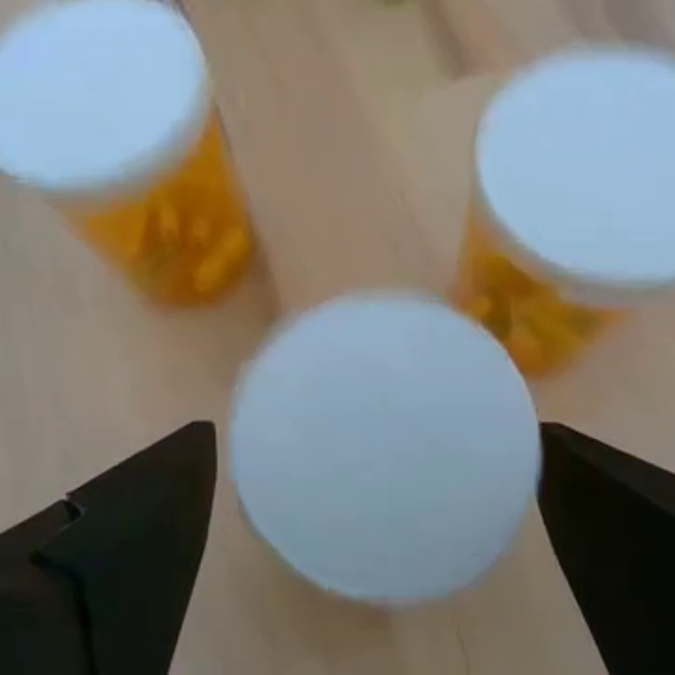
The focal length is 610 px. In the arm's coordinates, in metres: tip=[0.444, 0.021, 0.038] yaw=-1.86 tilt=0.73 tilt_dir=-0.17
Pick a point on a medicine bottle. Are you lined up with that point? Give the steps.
Medicine bottle: pixel (383, 441)
Going straight down, the gripper lands at: (385, 445)
Gap right in the picture: about 0.000 m
Gap up in the picture: about -0.004 m
Picture right, in the arm's axes = (cos(yaw), sin(yaw)) = (cos(-1.86), sin(-1.86)) = (-0.285, -0.958)
Picture up, in the arm's axes = (-sin(yaw), cos(yaw)) = (0.958, -0.285)
Move = gap right * picture right + gap up * picture up = 0.000 * (-0.285, -0.958) + (-0.004) * (0.958, -0.285) = (-0.004, 0.001) m
New position = tip + move = (0.444, 0.021) + (-0.004, 0.001) = (0.440, 0.022) m
Length of the move = sqrt((-0.004)^2 + 0.001^2) = 0.004 m
Lined up (within 0.02 m)? 0.004 < 0.02, so yes
